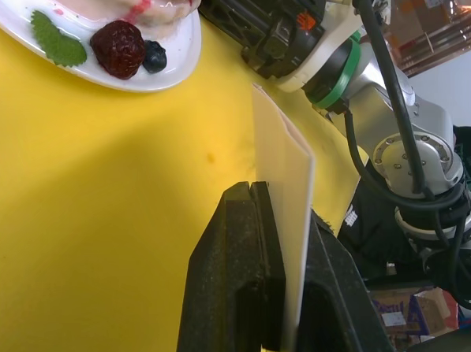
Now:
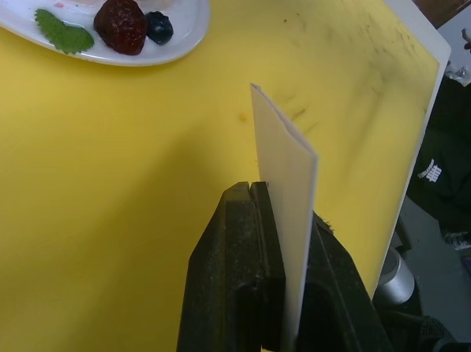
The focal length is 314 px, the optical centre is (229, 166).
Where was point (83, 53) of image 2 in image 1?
[74, 67]
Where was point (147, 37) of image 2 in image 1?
[141, 65]
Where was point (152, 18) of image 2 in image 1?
[150, 47]
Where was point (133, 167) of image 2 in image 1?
[100, 195]
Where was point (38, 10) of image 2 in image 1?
[35, 12]
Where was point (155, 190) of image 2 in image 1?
[118, 223]
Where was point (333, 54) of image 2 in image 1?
[296, 109]
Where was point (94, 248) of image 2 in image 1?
[44, 280]
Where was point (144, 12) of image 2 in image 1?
[144, 41]
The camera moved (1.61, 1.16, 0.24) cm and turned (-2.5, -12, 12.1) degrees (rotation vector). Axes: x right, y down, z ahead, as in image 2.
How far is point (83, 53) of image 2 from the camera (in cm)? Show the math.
Match in image 1: (74, 67)
Lens distortion: small
Corrected for the turn = (74, 67) rotated by (2.5, 12, -12.1) degrees = (130, 86)
Disparity in x = 130 - 83 = 47 px
Pixels from centre = 130 - 229 = -99 px
Depth = (focal length * move right - pixels from centre * move ahead) / disparity = (314 * 1.61 - (-99) * 0.24) / 47 = (505.54 - (-23.76)) / 47 = 529.3 / 47 = 11.3 cm
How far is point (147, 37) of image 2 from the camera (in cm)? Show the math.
Match in image 1: (141, 65)
Lens distortion: small
Corrected for the turn = (141, 65) rotated by (2.5, 12, -12.1) degrees = (188, 68)
Disparity in x = 188 - 147 = 41 px
Pixels from centre = 188 - 229 = -41 px
Depth = (focal length * move right - pixels from centre * move ahead) / disparity = (314 * 1.61 - (-41) * 0.24) / 41 = (505.54 - (-9.84)) / 41 = 515.38 / 41 = 12.6 cm
